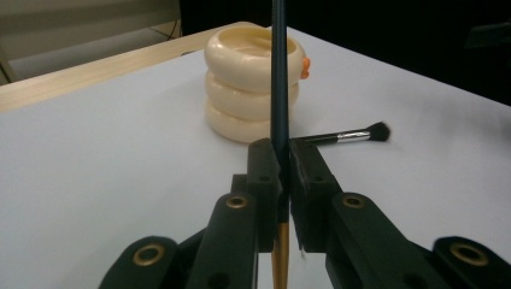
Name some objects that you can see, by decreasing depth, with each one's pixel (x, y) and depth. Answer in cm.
- black makeup brush: [379, 131], 31.8 cm
- cream ceramic cup: [238, 78], 23.5 cm

